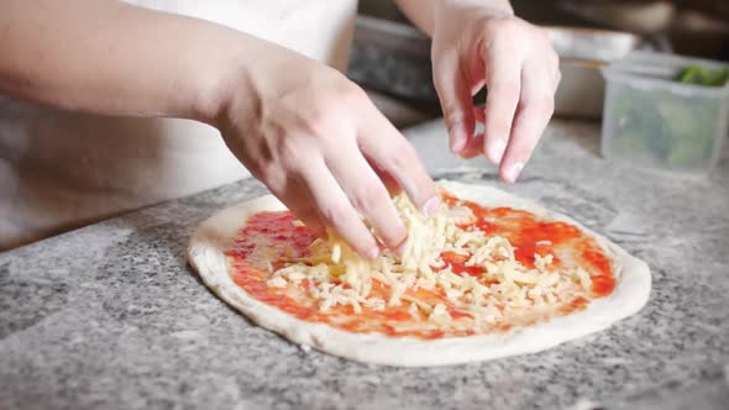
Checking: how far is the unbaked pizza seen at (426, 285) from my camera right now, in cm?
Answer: Its depth is about 87.9 centimeters.
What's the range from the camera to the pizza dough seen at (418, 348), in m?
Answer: The depth is 0.802 meters.
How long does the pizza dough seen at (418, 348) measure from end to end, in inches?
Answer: Best guess, 11.2 inches.
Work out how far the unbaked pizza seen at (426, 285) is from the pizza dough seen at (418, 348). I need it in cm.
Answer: Just about 8.6 centimeters.
